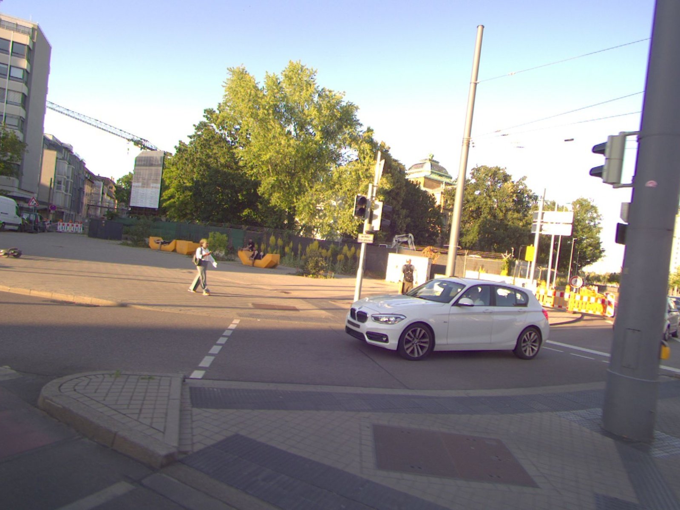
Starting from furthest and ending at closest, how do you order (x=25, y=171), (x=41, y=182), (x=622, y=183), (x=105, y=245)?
(x=41, y=182), (x=25, y=171), (x=105, y=245), (x=622, y=183)

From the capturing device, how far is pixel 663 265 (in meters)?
4.22

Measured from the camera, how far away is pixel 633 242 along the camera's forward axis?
443 centimetres

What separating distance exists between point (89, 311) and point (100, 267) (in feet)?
32.5

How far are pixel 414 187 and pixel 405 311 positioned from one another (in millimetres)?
62522

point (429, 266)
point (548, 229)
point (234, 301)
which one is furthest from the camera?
point (429, 266)

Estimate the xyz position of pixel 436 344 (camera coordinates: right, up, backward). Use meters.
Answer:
(1.63, -1.46, -6.99)

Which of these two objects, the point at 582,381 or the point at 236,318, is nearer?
the point at 582,381

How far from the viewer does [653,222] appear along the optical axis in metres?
4.26

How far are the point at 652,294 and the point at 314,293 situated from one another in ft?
45.6

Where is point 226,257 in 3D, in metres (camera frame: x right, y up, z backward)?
(-8.00, -0.21, -30.09)

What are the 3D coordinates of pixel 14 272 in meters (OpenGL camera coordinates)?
(-9.74, -0.52, -13.10)

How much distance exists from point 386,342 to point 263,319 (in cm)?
394

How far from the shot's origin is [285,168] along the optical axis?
48.3 metres

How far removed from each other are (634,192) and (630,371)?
1.89m

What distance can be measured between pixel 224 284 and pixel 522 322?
40.0 feet

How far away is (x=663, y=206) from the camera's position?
423 cm

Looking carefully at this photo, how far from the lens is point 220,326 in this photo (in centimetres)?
851

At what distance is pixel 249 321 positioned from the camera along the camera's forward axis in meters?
9.45

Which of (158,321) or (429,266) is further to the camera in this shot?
(429,266)

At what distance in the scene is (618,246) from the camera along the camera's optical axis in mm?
4668

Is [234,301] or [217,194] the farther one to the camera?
[217,194]

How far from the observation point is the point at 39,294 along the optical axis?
9525mm
